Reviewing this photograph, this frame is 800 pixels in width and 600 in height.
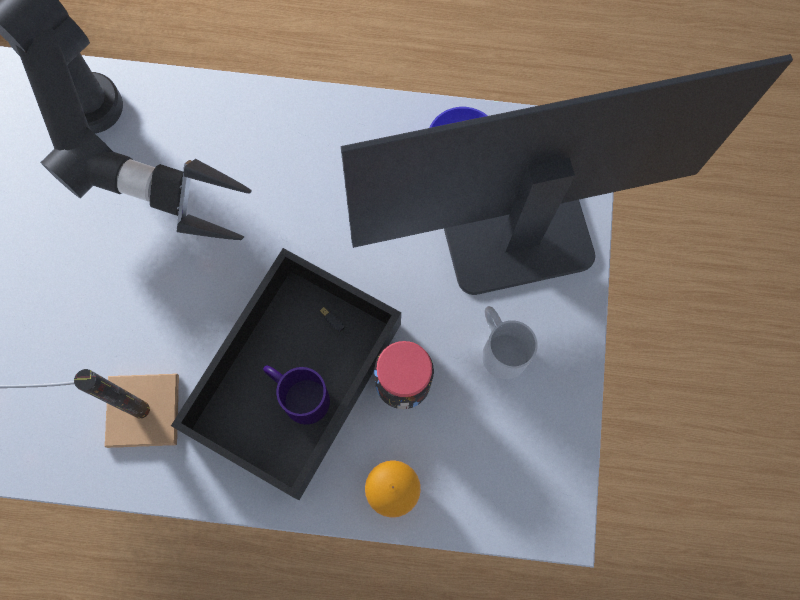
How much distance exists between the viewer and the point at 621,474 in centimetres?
215.9

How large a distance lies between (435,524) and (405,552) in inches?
35.06

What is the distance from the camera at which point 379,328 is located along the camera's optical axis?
1332 mm

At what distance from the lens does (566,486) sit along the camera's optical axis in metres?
1.28

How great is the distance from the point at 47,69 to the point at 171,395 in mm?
487

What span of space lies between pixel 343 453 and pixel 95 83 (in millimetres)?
682

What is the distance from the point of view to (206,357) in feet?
4.33

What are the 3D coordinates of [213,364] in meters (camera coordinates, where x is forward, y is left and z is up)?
(1.240, 0.264, -0.091)

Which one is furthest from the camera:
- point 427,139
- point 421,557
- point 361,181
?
point 421,557

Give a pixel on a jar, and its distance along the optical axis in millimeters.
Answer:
(403, 374), 1203 millimeters

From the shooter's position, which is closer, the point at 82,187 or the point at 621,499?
the point at 82,187

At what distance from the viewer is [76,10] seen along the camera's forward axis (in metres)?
2.48

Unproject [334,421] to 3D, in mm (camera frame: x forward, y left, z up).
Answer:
(1222, 91, -169)

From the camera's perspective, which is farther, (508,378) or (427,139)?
(508,378)

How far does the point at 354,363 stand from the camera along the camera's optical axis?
4.321 ft

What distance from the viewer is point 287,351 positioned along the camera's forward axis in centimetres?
132.0

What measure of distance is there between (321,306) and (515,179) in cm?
37.3

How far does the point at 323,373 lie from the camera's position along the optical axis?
131.2cm
